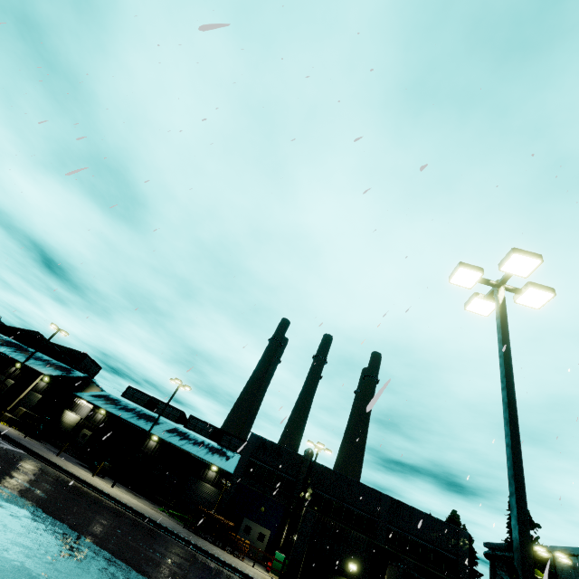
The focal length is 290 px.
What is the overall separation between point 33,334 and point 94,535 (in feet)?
145

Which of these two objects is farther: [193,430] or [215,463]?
[193,430]

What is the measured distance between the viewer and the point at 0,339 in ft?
132

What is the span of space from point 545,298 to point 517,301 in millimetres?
622

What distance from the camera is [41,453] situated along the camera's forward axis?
22.8 m

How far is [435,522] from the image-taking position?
100ft

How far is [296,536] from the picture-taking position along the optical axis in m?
23.2

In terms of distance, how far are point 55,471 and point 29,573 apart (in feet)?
60.5

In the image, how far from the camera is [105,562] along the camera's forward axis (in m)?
9.68

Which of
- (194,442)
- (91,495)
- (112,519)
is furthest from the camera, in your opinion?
(194,442)

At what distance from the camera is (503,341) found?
22.5 ft

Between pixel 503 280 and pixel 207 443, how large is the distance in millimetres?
42219

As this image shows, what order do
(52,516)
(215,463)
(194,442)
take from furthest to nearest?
(194,442)
(215,463)
(52,516)

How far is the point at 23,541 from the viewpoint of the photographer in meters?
8.13

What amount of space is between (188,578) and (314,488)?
882 inches

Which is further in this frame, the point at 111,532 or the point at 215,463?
the point at 215,463

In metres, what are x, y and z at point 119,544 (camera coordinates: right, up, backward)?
(-7.21, -10.83, -12.31)

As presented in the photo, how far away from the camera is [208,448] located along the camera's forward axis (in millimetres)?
38375

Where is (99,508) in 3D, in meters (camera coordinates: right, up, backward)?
(-10.86, -12.52, -16.52)

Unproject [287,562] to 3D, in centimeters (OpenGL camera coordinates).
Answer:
(-19, -2344, -2488)

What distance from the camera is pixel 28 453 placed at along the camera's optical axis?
2166 cm

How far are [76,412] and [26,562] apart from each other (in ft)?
136
